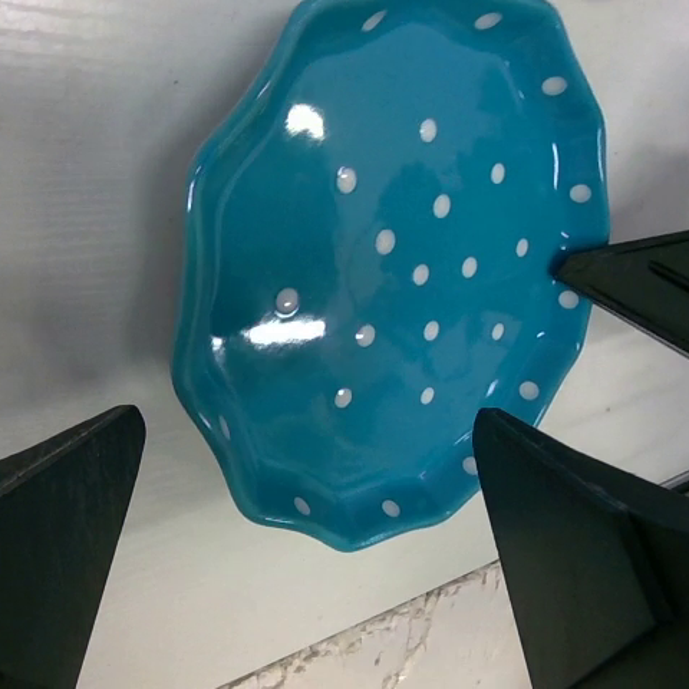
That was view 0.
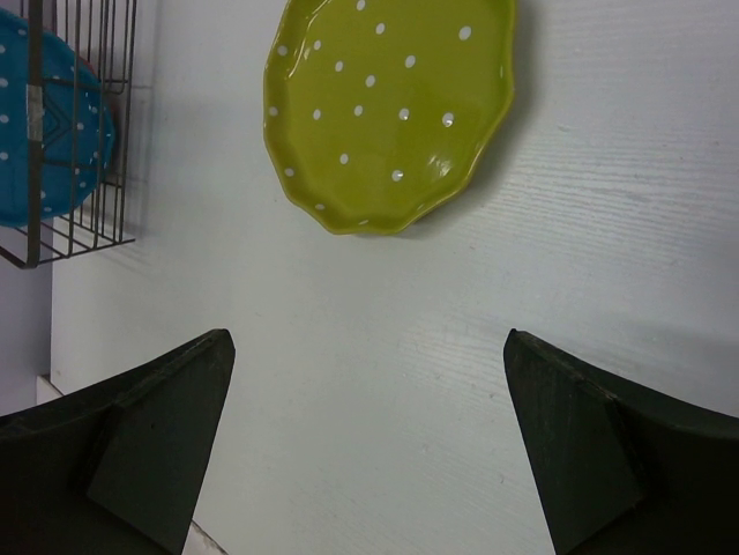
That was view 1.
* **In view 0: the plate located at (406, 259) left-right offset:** Right 3.4 cm.
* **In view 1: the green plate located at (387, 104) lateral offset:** Right 1.3 cm.
